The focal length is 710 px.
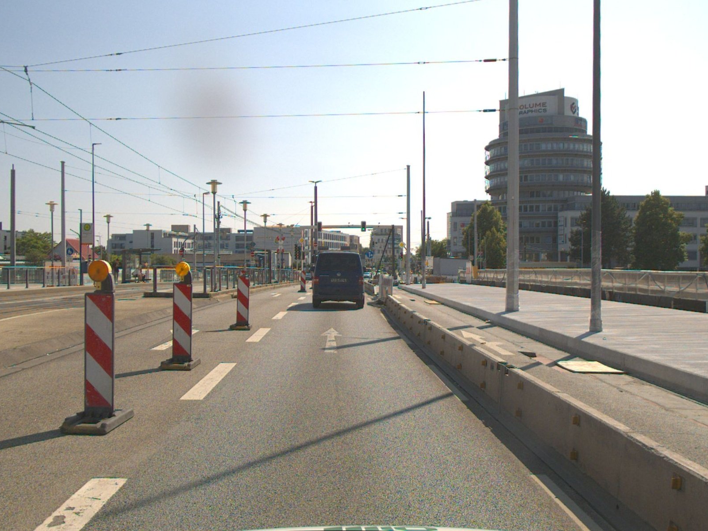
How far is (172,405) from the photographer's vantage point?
764cm

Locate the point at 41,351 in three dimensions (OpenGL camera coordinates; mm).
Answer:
(-4946, -1300, -11255)

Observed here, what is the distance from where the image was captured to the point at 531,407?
6.47 meters

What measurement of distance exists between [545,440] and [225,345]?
26.7 ft

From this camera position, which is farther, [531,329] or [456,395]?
[531,329]

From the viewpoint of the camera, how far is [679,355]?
35.8ft

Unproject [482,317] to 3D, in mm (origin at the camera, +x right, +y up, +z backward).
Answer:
(4099, -1587, -22879)

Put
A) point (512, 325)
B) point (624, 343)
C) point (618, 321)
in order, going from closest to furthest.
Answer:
point (624, 343) → point (618, 321) → point (512, 325)

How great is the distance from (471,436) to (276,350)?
268 inches

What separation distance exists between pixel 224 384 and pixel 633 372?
20.9 feet

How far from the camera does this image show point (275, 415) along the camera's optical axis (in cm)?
730

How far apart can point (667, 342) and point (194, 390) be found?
8.48m

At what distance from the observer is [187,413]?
7114 mm

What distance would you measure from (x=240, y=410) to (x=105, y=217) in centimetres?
4438

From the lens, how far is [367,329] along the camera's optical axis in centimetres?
1697

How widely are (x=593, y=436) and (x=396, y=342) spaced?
945cm

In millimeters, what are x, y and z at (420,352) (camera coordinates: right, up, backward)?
(1178, -1473, -12784)

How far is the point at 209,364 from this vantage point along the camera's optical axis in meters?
10.8

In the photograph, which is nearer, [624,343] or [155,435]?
[155,435]

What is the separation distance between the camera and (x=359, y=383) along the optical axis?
923 centimetres

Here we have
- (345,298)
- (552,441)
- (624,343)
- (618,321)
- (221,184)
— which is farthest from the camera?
(221,184)

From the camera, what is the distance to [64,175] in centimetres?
5848

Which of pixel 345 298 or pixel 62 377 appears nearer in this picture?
pixel 62 377
